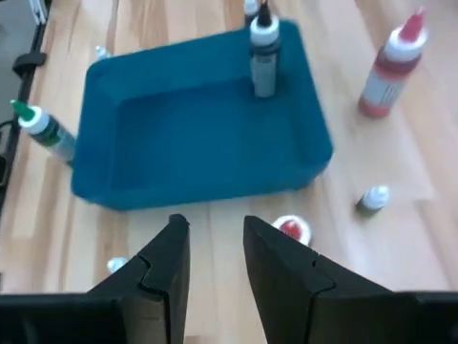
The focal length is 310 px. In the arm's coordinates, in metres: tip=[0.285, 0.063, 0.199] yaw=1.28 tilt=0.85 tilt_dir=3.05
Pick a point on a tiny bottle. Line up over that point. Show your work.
Tiny bottle: at (399, 56)
Where the gripper would land: (248, 292)
Error right in the image ~ 0.150 m
Error up in the image ~ 0.179 m
Image right, in the arm's axes = (cos(yaw), sin(yaw)) = (cos(1.28), sin(1.28)) = (0.287, 0.958)
Image up, in the arm's axes = (-sin(yaw), cos(yaw)) = (-0.958, 0.287)
Move = error right * image right + error up * image up = 0.150 * (0.287, 0.958) + 0.179 * (-0.958, 0.287) = (-0.128, 0.195) m
Goal = tip + move = (0.285, 0.063) + (-0.128, 0.195) = (0.157, 0.258) m
Distance to move = sqrt((-0.128)**2 + 0.195**2) = 0.233 m
Lined up to begin with (within 0.02 m)? 0.233 >= 0.02, so no
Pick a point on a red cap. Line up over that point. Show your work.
Red cap: at (413, 27)
Where the gripper would land: (248, 292)
Error right in the image ~ 0.156 m
Error up in the image ~ 0.189 m
Image right, in the arm's axes = (cos(yaw), sin(yaw)) = (cos(1.28), sin(1.28)) = (0.287, 0.958)
Image up, in the arm's axes = (-sin(yaw), cos(yaw)) = (-0.958, 0.287)
Move = error right * image right + error up * image up = 0.156 * (0.287, 0.958) + 0.189 * (-0.958, 0.287) = (-0.136, 0.204) m
Goal = tip + move = (0.285, 0.063) + (-0.136, 0.204) = (0.149, 0.267) m
Distance to move = sqrt((-0.136)**2 + 0.204**2) = 0.245 m
Lined up to begin with (within 0.02 m)? 0.245 >= 0.02, so no
